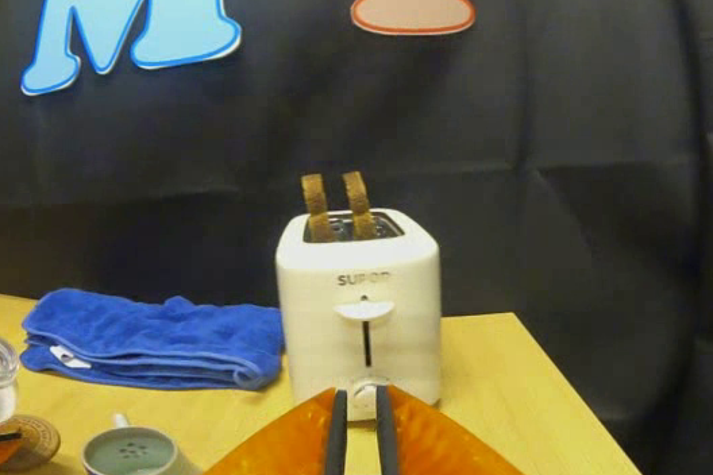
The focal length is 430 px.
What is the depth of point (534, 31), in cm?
48.7
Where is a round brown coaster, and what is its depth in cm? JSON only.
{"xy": [38, 431], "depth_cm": 24.3}
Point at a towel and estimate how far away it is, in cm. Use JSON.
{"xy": [176, 343], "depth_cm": 40.6}
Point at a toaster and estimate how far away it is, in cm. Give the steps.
Position in the image: (357, 285)
Opposite edges: (282, 318), (440, 311)
Span in pixels = sqrt((440 - 282)^2 + (318 - 311)^2) = 158 px
Physical span ≈ 11.6 cm
Distance from the camera = focal length * physical span / span in pixels = 430 * 11.6 / 158 = 31.6 cm
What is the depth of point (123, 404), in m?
0.321
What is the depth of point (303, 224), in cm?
42.5
